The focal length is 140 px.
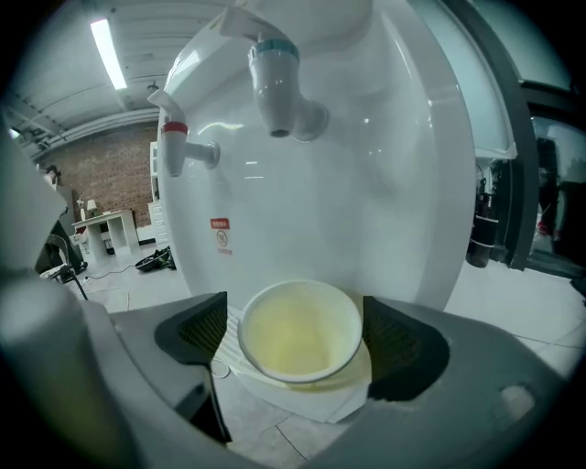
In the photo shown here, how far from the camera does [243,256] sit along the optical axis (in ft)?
0.43

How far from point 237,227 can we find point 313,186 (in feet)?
0.27

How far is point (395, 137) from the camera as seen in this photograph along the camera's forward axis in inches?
2.41

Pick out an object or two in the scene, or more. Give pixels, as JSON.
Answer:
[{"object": "ceiling lamp", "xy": [108, 52]}]

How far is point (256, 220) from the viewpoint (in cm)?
11.5

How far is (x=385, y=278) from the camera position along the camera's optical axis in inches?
3.26

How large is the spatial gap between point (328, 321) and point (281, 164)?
0.351 ft

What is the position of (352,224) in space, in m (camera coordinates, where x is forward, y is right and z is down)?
(0.083, 0.037, -0.004)

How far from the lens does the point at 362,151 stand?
0.07 metres

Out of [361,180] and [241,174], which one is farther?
[241,174]

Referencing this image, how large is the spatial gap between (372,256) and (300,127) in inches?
3.89

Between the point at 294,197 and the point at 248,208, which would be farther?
the point at 248,208

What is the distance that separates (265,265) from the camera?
0.12m

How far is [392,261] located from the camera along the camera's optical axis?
79mm

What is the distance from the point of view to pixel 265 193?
106 millimetres

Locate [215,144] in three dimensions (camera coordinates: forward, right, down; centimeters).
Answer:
(11.6, -7.9, -8.8)

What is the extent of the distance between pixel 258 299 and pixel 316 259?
0.158 ft

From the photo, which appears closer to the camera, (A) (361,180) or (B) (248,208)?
(A) (361,180)
